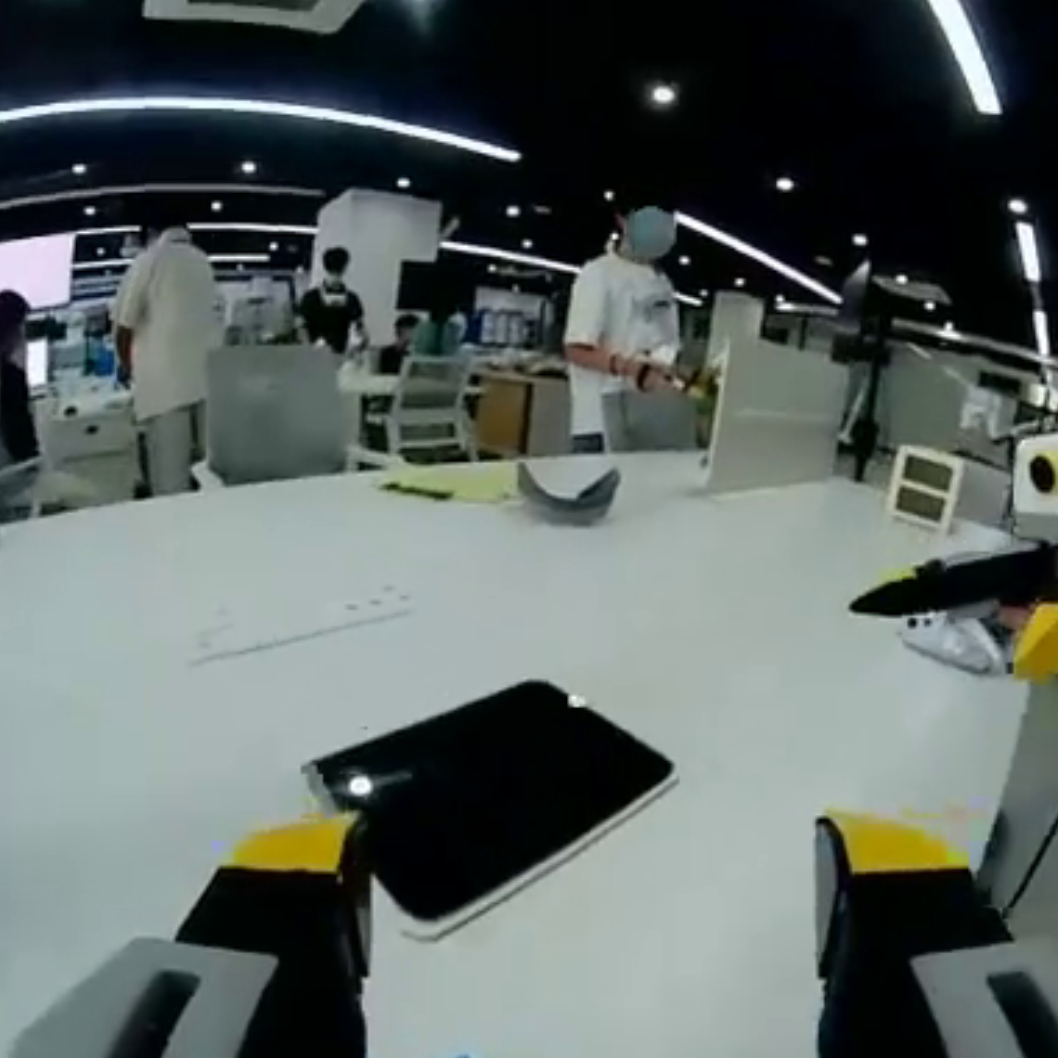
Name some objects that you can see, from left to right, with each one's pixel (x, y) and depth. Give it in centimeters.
1. gray office chair: [271, 410]; 153.2 cm
2. white power strip: [282, 627]; 54.1 cm
3. gray office chair: [427, 416]; 324.0 cm
4. black tablet: [463, 806]; 35.8 cm
5. gray curved object: [594, 502]; 96.3 cm

